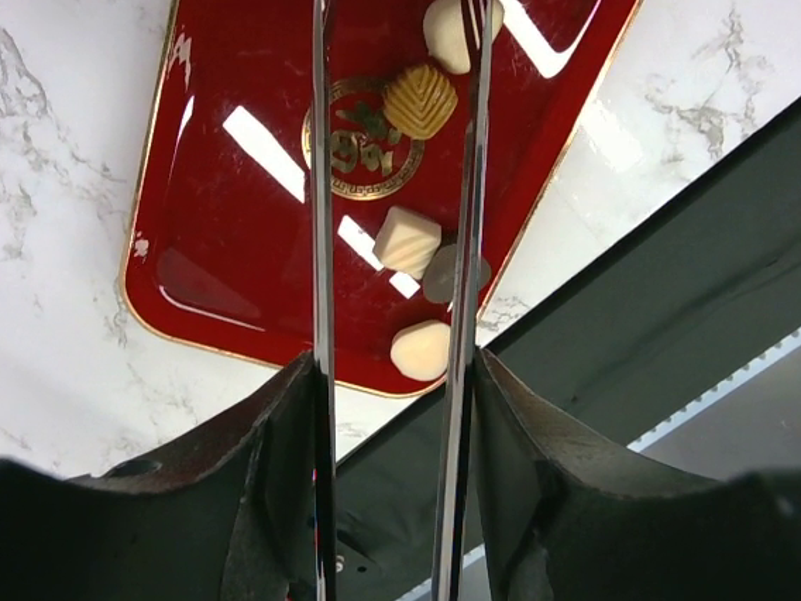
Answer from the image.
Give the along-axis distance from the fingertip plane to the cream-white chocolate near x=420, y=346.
7.8 cm.
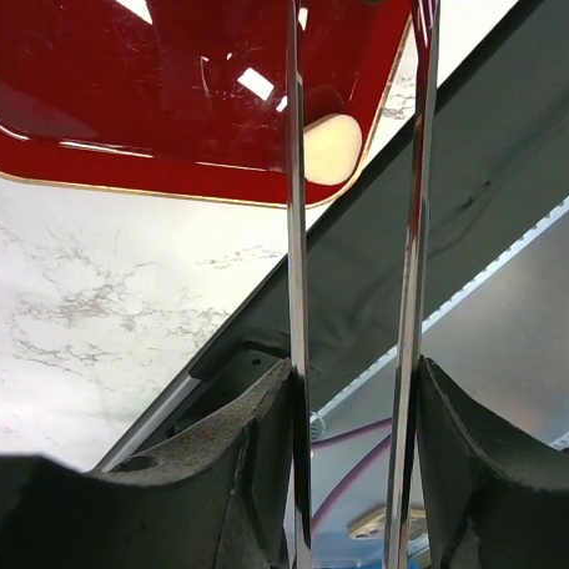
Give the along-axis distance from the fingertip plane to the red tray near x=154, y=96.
11.5 cm.
